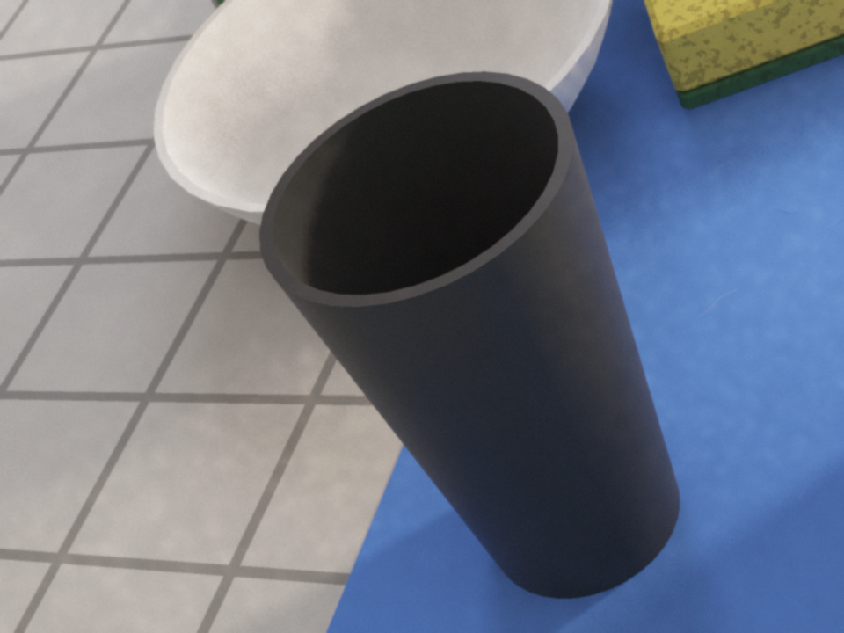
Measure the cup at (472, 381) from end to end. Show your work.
Physical size ≈ 12.0 cm
Edges: (387, 93), (535, 594)
Apparent size = √((535 − 387)² + (594 − 93)²) = 522 px
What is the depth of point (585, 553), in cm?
39.3
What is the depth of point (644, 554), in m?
0.403
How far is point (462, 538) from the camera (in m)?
0.432
